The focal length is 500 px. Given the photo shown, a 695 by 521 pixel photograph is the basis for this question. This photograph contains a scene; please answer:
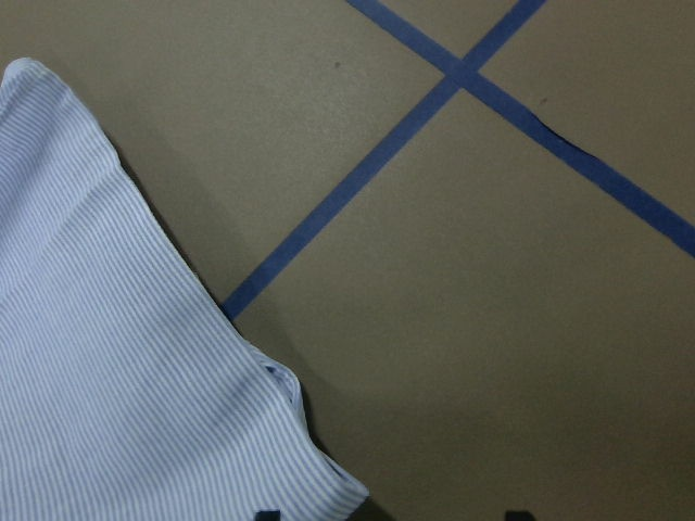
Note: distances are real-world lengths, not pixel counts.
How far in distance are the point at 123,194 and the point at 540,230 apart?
0.629 ft

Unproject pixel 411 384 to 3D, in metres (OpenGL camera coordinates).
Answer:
(0.025, -0.051, -0.205)

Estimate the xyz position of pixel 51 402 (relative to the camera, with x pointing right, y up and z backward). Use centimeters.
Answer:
(-14.0, -6.7, -23.5)

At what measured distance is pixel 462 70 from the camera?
234mm

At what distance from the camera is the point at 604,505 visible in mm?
179

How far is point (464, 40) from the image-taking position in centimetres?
23.8

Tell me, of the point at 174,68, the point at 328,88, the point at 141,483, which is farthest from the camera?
the point at 174,68

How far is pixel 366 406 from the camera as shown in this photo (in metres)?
0.207

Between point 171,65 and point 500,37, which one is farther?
point 171,65

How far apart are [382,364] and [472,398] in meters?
0.038

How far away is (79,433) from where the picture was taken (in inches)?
8.96

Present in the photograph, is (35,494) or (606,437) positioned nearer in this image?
(606,437)

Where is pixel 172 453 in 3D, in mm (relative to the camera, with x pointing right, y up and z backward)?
(-77, -85, -218)

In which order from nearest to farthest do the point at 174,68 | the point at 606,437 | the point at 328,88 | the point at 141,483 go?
the point at 606,437
the point at 141,483
the point at 328,88
the point at 174,68

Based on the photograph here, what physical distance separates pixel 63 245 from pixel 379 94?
17.3cm

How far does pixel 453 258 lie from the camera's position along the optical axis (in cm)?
21.4

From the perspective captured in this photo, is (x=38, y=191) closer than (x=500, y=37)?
No

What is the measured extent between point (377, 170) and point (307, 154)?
0.118 ft

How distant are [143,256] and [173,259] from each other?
15 millimetres

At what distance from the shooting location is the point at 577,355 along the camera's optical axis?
0.193 meters

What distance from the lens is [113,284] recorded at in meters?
0.232

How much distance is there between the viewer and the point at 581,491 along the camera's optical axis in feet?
0.597

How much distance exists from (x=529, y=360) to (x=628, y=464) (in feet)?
0.158
